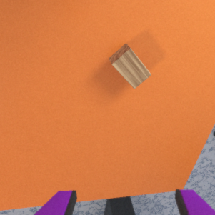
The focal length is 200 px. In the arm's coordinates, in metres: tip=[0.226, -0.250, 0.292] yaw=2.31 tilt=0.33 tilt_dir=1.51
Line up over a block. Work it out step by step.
Block: at (129, 66)
Going straight down, the gripper lands at: (84, 40)
Gap right in the image ≈ 0.071 m
Gap up in the image ≈ -0.039 m
Image right, in the arm's axes = (cos(yaw), sin(yaw)) = (cos(2.31), sin(2.31)) = (-0.674, 0.739)
Image up, in the arm's axes = (-sin(yaw), cos(yaw)) = (-0.739, -0.674)
Move = gap right · image right + gap up · image up = 0.071 · (-0.674, 0.739) + (-0.039) · (-0.739, -0.674) = (-0.019, 0.079) m
New position = tip + move = (0.226, -0.250) + (-0.019, 0.079) = (0.207, -0.171) m
Distance to move = √((-0.019)² + 0.079²) = 0.081 m
Already lined up (within 0.02 m)? 0.081 ≥ 0.02, so no
